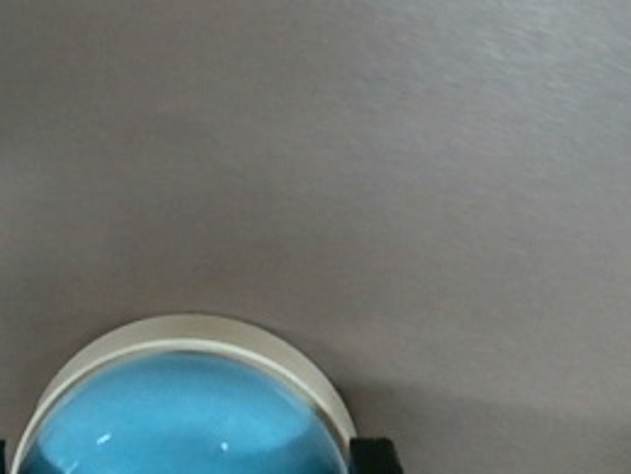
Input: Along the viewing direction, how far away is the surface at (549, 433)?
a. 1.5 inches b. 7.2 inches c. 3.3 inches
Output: b. 7.2 inches
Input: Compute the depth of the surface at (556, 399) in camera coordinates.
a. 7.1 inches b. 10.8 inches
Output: a. 7.1 inches
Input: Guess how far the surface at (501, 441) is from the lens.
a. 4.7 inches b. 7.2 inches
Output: b. 7.2 inches
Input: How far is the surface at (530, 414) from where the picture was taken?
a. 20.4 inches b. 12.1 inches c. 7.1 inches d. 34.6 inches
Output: c. 7.1 inches
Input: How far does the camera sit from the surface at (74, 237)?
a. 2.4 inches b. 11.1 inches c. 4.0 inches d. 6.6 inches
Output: d. 6.6 inches
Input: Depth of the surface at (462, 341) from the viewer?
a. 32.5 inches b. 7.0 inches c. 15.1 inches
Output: b. 7.0 inches
